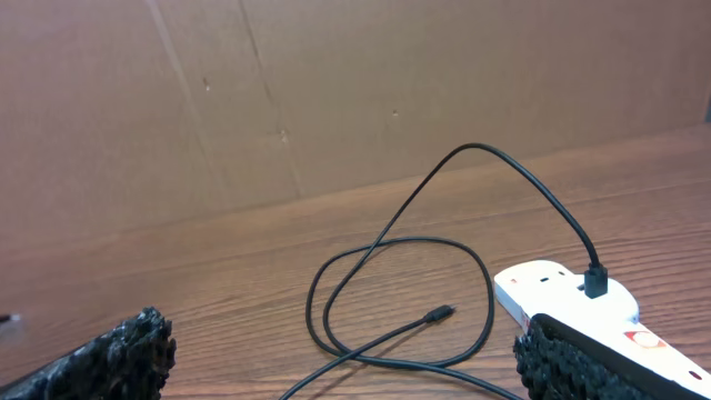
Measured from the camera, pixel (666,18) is 19.8 in away.
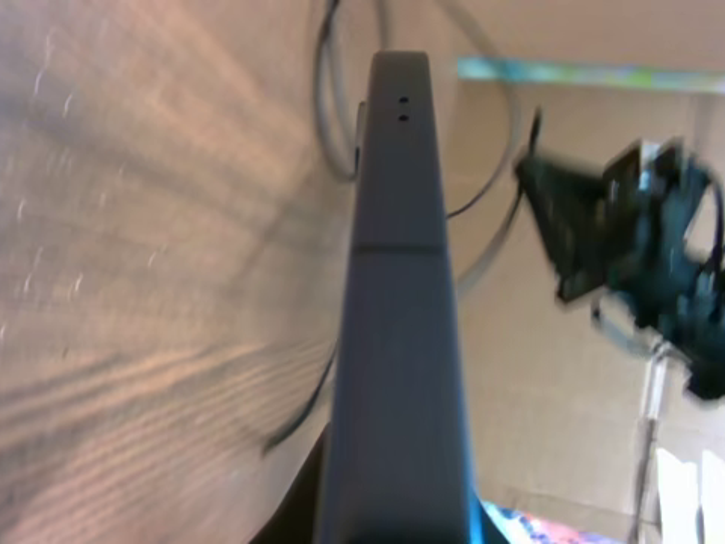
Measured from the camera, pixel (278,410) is 16.0 in away.
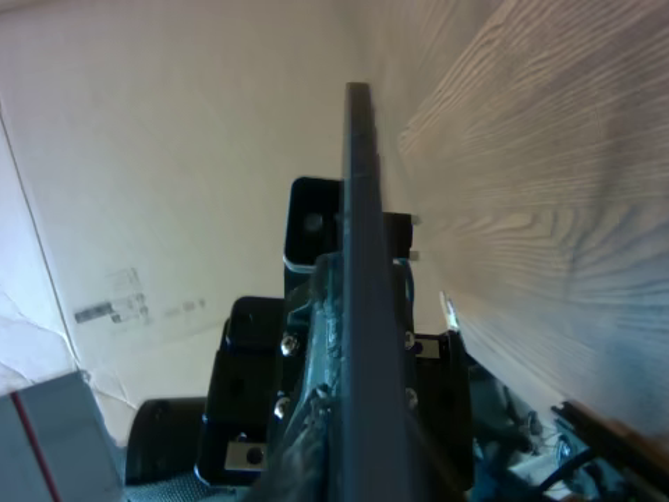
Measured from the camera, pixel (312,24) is 33.9 in away.
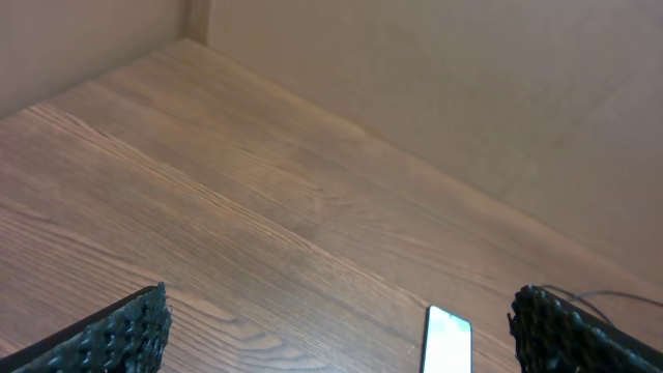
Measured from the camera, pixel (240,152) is 24.5 in away.
